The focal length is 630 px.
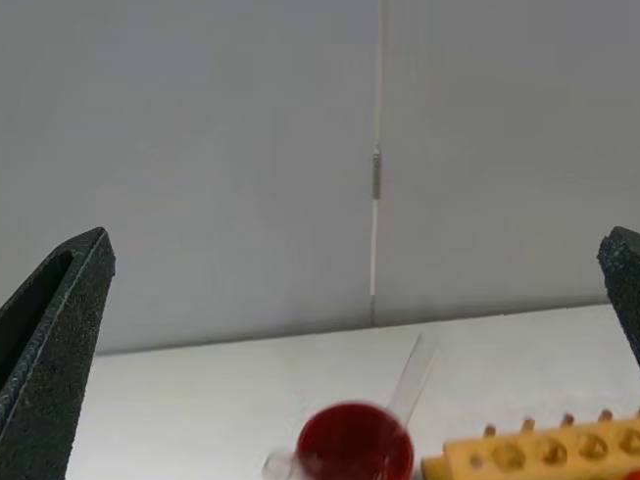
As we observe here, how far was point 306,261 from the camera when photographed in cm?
58.5

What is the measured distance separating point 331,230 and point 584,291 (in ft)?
0.908

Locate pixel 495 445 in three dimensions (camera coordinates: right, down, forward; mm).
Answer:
(123, 144, 440)

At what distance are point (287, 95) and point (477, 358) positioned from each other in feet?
1.019

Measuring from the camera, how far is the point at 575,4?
1.490ft

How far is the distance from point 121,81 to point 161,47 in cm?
4.0

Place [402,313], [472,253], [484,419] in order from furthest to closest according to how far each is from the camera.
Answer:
[402,313]
[472,253]
[484,419]

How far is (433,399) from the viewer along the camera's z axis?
0.574 meters

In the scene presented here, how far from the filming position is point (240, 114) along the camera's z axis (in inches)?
19.07

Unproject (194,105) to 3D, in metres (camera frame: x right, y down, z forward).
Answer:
(-0.094, -0.100, 0.476)

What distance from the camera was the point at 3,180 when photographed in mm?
498

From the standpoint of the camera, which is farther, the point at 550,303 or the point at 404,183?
the point at 550,303

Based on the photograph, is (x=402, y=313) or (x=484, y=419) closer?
(x=484, y=419)

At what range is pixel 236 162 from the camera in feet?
1.675

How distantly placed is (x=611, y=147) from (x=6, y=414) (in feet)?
1.790

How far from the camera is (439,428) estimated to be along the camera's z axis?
0.551 metres

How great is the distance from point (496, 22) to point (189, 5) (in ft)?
0.705

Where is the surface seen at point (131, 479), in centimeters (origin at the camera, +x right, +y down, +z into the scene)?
(-16.3, 20.8, 53.6)

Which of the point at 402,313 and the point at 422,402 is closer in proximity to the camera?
the point at 422,402

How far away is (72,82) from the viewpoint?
45.5 centimetres

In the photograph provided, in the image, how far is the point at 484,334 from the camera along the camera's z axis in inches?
24.75

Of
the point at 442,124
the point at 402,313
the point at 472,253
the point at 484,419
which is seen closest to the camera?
the point at 442,124

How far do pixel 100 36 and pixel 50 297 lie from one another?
38.2 cm
